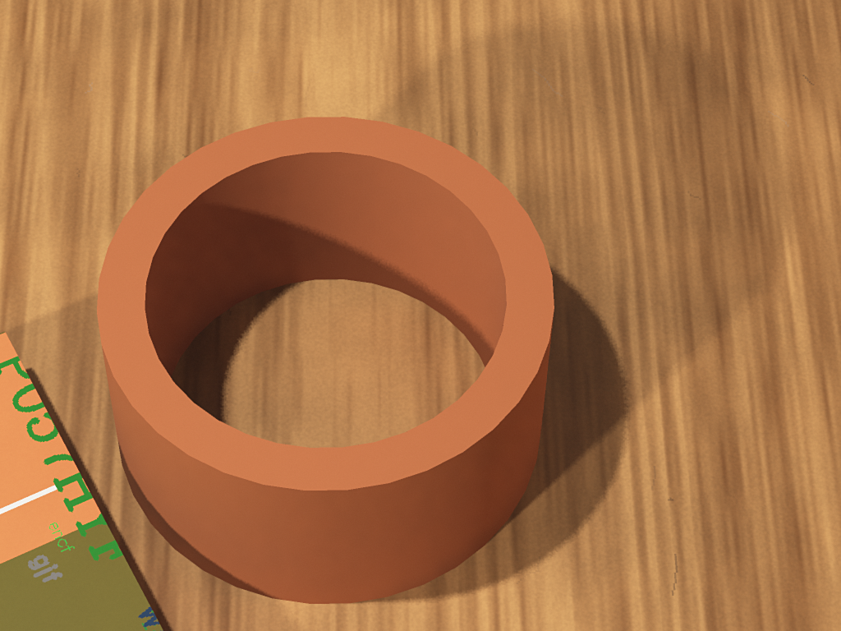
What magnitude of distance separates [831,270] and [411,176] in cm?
11.0

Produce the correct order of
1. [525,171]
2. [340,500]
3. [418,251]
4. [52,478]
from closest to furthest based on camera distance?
[340,500] → [52,478] → [418,251] → [525,171]

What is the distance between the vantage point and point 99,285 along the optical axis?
50.2cm

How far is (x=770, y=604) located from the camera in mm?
516

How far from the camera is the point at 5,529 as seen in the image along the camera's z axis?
50.3 cm

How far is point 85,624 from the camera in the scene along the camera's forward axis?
0.491 meters

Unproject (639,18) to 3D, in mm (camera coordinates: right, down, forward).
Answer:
(56, -76, 611)

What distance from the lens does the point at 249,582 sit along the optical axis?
1.681ft

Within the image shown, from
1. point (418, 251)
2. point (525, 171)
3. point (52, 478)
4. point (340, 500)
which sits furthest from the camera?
point (525, 171)

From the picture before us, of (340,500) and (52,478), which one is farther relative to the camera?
(52,478)

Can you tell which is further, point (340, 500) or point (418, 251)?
point (418, 251)

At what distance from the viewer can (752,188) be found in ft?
1.903

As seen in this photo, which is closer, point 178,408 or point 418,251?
point 178,408

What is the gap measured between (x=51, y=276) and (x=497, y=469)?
0.127 meters

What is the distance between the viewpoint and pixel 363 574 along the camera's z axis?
50.5 cm

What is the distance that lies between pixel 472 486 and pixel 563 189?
0.109m

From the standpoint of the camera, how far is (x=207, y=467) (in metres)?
0.479

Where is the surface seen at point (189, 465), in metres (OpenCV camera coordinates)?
(-0.047, 0.030, 0.482)

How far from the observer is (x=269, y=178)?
1.730 ft

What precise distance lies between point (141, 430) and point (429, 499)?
0.199 feet

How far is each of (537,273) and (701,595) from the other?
7.9cm

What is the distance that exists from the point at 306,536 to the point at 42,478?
0.203 ft

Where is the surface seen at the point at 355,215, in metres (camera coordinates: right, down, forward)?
(-0.015, -0.023, 0.542)
